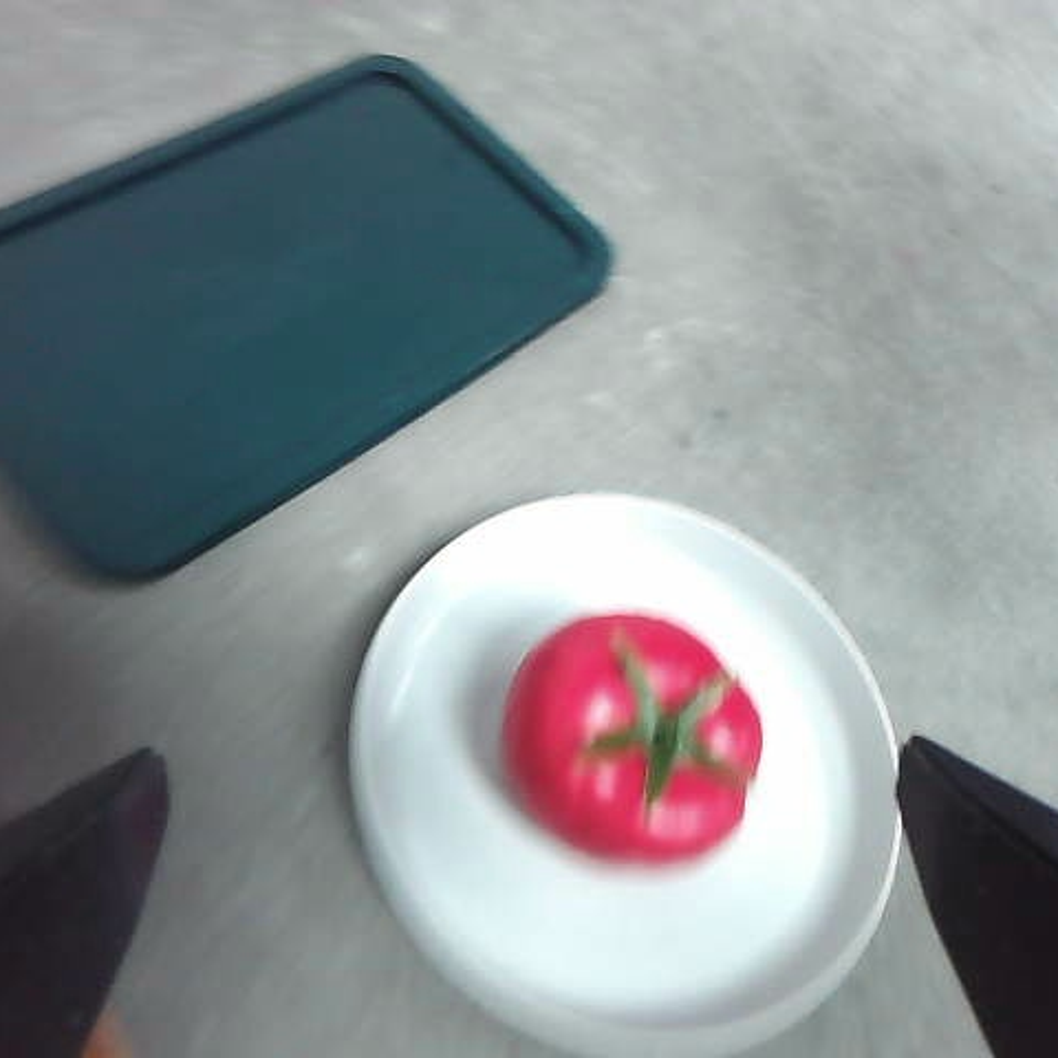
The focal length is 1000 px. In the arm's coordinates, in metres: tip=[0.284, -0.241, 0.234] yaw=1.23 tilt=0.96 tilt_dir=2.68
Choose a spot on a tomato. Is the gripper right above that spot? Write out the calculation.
Tomato: at (633, 735)
Spot straight below the gripper: (421, 1027)
Gap right in the picture ~ 0.053 m
Gap up in the picture ~ 0.069 m
Picture right, in the arm's axes = (cos(yaw), sin(yaw)) = (cos(1.23), sin(1.23)) = (0.334, 0.942)
Picture up, in the arm's axes = (-sin(yaw), cos(yaw)) = (-0.942, 0.334)
Move = gap right * picture right + gap up * picture up = 0.053 * (0.334, 0.942) + 0.069 * (-0.942, 0.334) = (-0.047, 0.073) m
Goal = tip + move = (0.284, -0.241) + (-0.047, 0.073) = (0.237, -0.168) m
Length of the move = sqrt((-0.047)**2 + 0.073**2) = 0.087 m
Lined up (within 0.02 m)? 0.087 >= 0.02, so no
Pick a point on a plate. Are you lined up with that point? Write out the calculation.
Plate: at (455, 750)
Spot straight below the gripper: (421, 1027)
Gap right in the picture ~ 0.005 m
Gap up in the picture ~ 0.081 m
Picture right, in the arm's axes = (cos(yaw), sin(yaw)) = (cos(1.23), sin(1.23)) = (0.334, 0.942)
Picture up, in the arm's axes = (-sin(yaw), cos(yaw)) = (-0.942, 0.334)
Move = gap right * picture right + gap up * picture up = 0.005 * (0.334, 0.942) + 0.081 * (-0.942, 0.334) = (-0.075, 0.032) m
Goal = tip + move = (0.284, -0.241) + (-0.075, 0.032) = (0.209, -0.209) m
Length of the move = sqrt((-0.075)**2 + 0.032**2) = 0.082 m
Lined up (within 0.02 m)? 0.082 >= 0.02, so no
